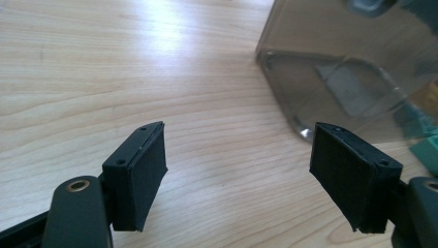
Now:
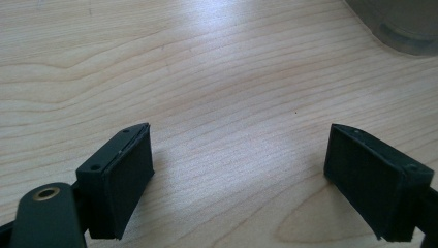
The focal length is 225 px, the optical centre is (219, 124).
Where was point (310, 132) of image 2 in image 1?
[232, 204]
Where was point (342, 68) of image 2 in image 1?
[263, 148]
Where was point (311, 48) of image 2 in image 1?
[242, 127]
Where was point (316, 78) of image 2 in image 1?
[243, 154]
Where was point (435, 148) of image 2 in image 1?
[317, 221]
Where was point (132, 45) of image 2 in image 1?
[83, 101]
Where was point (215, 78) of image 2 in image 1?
hidden
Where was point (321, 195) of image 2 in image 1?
out of view
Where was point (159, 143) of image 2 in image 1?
hidden
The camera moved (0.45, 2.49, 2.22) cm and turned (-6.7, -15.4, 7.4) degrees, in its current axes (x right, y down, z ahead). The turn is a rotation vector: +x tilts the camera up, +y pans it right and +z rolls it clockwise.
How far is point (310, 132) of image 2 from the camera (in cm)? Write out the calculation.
Match in image 1: (232, 204)
Lens distortion: small
With the camera's turn undone = (232, 204) rotated by (6.7, 15.4, -7.4) degrees = (303, 173)
Shift in y = 173 - 132 = 41 px
Pixels from centre = 173 - 124 = 49 px
Depth = (focal length × move down - pixels from centre × move ahead) / shift = (225 × 2.49 - 49 × 2.22) / 41 = (560.25 - 108.78) / 41 = 451.47 / 41 = 11.0 cm
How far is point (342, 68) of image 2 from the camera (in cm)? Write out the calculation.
Match in image 1: (263, 148)
Lens distortion: small
With the camera's turn undone = (263, 148) rotated by (6.7, 15.4, -7.4) degrees = (332, 112)
Shift in y = 112 - 68 = 44 px
Pixels from centre = 112 - 124 = -12 px
Depth = (focal length × move down - pixels from centre × move ahead) / shift = (225 × 2.49 - (-12) × 2.22) / 44 = (560.25 - (-26.64)) / 44 = 586.89 / 44 = 13.3 cm
